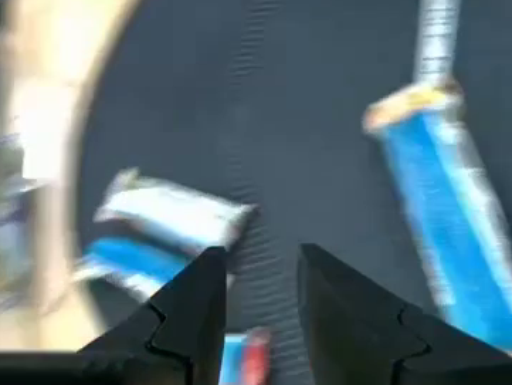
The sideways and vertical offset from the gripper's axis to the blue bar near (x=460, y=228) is 8.9 centimetres right and 2.5 centimetres down.
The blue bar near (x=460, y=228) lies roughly 12.0 centimetres from the fingertips.
